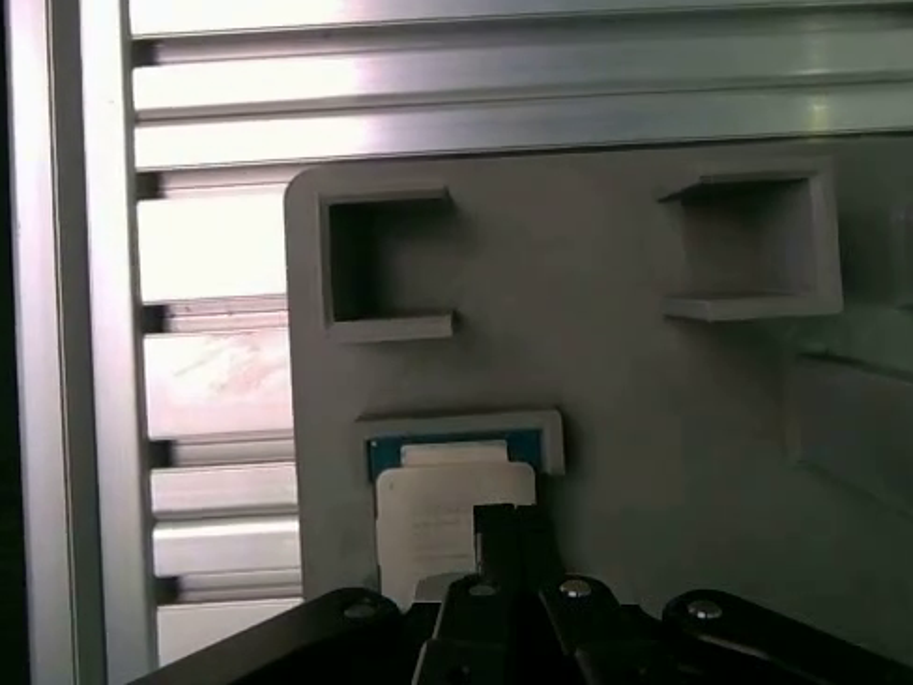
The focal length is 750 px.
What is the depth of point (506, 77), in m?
0.224
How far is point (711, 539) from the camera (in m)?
0.213
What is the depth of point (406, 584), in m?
0.195
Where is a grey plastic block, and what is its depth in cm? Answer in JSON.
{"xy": [756, 227], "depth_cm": 21.0}
